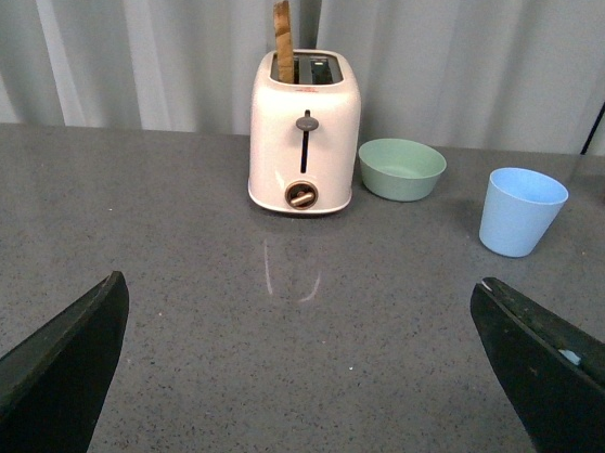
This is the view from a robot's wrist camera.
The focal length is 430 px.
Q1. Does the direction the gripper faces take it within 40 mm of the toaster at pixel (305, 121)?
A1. no

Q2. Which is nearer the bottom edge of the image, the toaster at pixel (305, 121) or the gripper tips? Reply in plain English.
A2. The gripper tips are closer to the bottom edge than the toaster at pixel (305, 121).

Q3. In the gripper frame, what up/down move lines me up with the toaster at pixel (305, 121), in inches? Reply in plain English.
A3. In the gripper frame, the vertical correction needed to align with the toaster at pixel (305, 121) is 3.6 in down.

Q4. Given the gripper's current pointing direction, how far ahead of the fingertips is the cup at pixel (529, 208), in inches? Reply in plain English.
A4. Along the tool axis, the cup at pixel (529, 208) sits beyond the tool tip by 12.2 in.

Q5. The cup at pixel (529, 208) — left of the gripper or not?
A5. no

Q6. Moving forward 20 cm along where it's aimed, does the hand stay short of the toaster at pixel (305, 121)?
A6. yes

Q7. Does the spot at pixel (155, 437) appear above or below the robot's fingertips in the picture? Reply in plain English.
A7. In the picture, the spot at pixel (155, 437) is below the robot's fingertips.

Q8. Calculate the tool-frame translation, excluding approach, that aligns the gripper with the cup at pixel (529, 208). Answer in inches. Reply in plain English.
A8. To center the cup at pixel (529, 208) on the tool axis, the gripper moves 11.0 in right and 6.5 in down.

